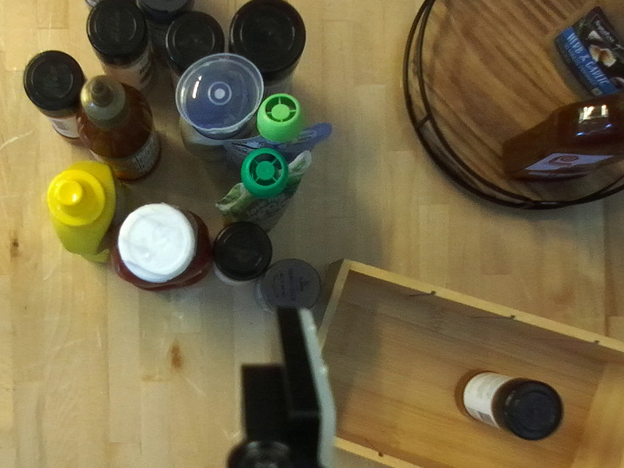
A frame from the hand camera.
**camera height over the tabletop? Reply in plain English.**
The camera is 0.63 m above the tabletop.

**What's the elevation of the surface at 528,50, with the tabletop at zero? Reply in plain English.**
Relative to the tabletop, the height of the surface at 528,50 is 0.03 m.

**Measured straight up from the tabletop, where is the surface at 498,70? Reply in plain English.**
Measured up from the tabletop, the surface at 498,70 is at 0.03 m.

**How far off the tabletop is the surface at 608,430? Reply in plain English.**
Measured up from the tabletop, the surface at 608,430 is at 0.04 m.

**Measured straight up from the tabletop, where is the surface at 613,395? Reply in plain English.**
Relative to the tabletop, the height of the surface at 613,395 is 0.03 m.

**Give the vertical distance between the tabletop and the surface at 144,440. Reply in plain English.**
Measured up from the tabletop, the surface at 144,440 is at 0.00 m.

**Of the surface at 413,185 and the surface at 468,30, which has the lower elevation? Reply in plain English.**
The one that's lower is the surface at 413,185.

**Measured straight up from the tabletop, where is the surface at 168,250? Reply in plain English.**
Relative to the tabletop, the height of the surface at 168,250 is 0.15 m.

